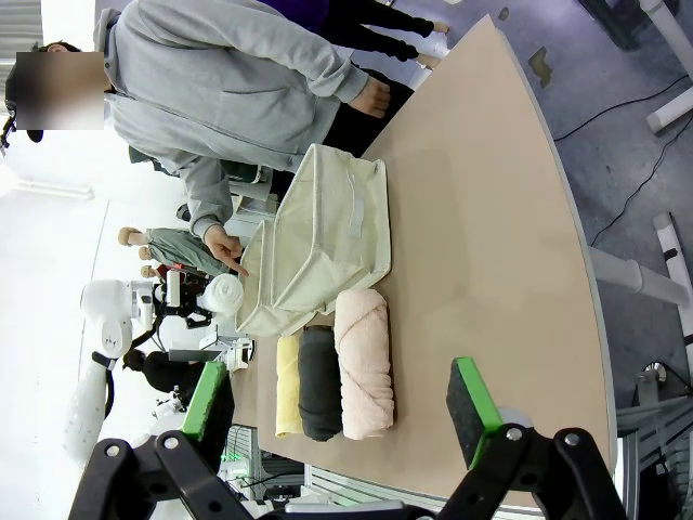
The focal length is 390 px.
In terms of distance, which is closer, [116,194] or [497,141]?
[497,141]

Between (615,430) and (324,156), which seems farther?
(324,156)

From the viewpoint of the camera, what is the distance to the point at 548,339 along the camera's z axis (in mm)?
328

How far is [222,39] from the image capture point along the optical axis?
59.9 cm

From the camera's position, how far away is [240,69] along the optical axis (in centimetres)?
67.8

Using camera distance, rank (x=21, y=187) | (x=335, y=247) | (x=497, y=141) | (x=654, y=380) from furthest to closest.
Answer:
(x=21, y=187) > (x=654, y=380) > (x=335, y=247) > (x=497, y=141)

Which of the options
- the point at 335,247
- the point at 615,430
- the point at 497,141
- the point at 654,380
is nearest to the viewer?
the point at 615,430

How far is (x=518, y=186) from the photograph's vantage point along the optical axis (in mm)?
389

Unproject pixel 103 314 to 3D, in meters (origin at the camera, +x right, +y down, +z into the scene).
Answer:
(-0.549, 0.106, 0.760)

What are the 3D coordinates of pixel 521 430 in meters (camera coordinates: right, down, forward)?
(0.047, 0.044, 0.092)

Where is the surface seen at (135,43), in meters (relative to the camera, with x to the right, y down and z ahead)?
(-0.396, -0.419, 0.575)

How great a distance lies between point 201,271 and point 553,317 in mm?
2714

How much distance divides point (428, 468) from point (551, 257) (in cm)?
29.9

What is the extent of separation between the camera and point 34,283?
12.930ft

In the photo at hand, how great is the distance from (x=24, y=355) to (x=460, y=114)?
17.114 ft

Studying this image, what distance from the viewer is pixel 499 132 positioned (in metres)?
0.420

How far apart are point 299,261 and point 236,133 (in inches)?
11.87

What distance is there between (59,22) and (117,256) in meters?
3.238

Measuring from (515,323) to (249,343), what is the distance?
2143 millimetres

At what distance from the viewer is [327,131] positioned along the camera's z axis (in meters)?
0.839

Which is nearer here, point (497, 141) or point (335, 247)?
point (497, 141)

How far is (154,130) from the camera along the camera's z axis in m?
0.740

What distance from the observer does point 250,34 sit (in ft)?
1.920
